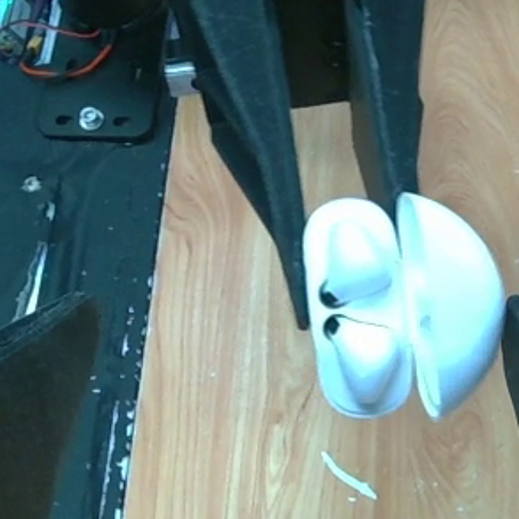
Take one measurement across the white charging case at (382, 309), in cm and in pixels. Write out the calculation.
Real span ~ 4.2 cm
Opposite edges: (309, 314), (503, 301)
Span in pixels = sqrt((503 - 309)**2 + (314 - 301)**2) = 194 px
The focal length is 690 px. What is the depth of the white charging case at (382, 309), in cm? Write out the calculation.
Depth = focal length * real span / span in pixels = 690 * 4.2 / 194 = 14.9 cm
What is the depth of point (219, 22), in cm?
15.5
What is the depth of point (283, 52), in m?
0.175
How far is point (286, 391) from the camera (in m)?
0.356
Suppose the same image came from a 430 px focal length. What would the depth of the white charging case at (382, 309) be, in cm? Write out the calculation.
Depth = focal length * real span / span in pixels = 430 * 4.2 / 194 = 9.3 cm
